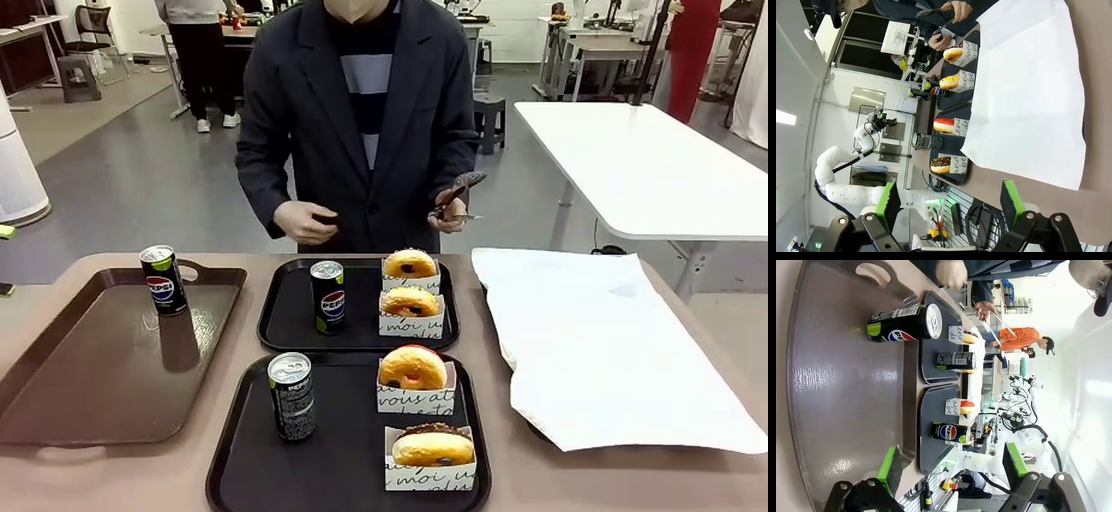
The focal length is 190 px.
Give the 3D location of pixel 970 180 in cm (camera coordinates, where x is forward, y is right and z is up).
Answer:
(53.5, 8.6, -14.1)

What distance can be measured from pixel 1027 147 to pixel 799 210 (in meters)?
3.534

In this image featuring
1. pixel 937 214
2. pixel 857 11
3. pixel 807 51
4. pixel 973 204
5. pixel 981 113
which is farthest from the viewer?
pixel 857 11

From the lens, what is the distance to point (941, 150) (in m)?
0.762

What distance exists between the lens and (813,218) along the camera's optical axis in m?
2.864

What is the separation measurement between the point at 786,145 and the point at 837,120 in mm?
1157

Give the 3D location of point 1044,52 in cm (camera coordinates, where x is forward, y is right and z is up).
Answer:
(31.5, 20.2, 15.5)

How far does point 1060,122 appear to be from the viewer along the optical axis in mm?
275

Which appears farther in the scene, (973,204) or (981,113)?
(973,204)

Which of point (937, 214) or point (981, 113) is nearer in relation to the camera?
point (981, 113)

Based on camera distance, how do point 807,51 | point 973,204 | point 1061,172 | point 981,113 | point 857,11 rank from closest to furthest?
point 1061,172, point 981,113, point 973,204, point 807,51, point 857,11

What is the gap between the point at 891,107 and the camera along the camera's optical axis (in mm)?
3378

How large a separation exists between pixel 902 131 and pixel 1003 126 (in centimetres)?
320.7

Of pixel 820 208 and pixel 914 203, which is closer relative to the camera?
pixel 914 203

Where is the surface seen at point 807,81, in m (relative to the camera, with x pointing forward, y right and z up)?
(2.220, -1.928, 0.724)

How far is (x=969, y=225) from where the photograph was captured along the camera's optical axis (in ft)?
2.320

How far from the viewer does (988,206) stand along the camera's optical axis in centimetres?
63.0

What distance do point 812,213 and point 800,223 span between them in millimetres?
450

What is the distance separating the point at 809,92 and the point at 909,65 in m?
1.606

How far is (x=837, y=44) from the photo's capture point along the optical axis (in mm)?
2828

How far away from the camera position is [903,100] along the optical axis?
3442 mm

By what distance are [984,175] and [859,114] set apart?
314.5cm

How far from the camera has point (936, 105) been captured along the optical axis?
88.1 centimetres
